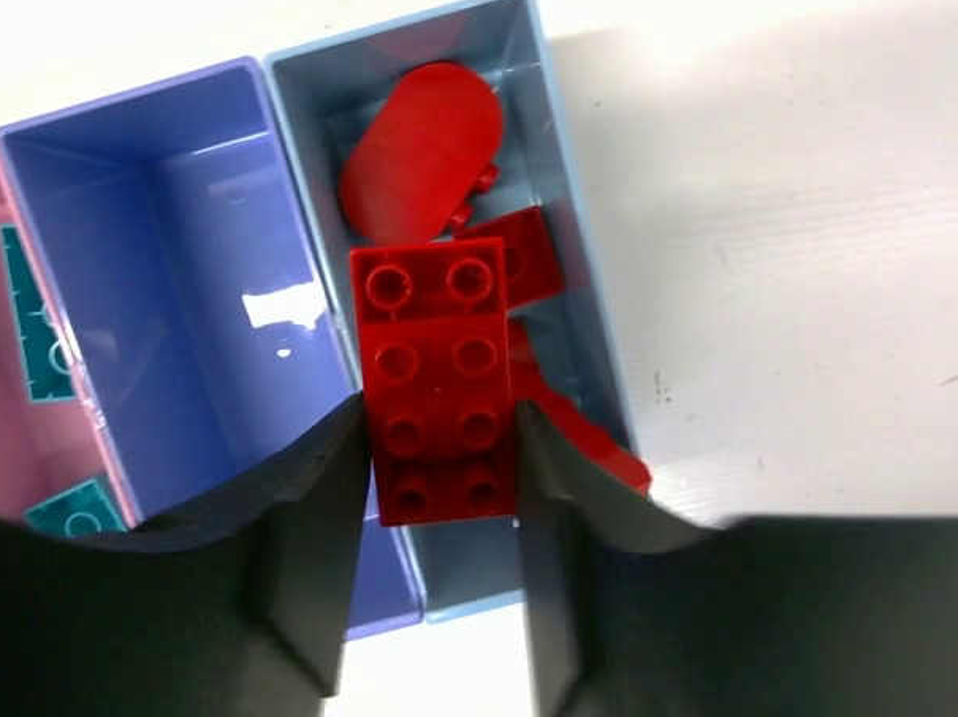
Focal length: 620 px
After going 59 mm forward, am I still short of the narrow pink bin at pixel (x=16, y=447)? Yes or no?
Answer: no
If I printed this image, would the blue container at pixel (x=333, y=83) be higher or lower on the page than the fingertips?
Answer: higher
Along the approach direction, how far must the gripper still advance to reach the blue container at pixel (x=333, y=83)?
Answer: approximately 100 mm
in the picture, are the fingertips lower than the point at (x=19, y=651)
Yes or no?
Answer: no
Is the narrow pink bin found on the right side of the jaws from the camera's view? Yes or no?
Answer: no
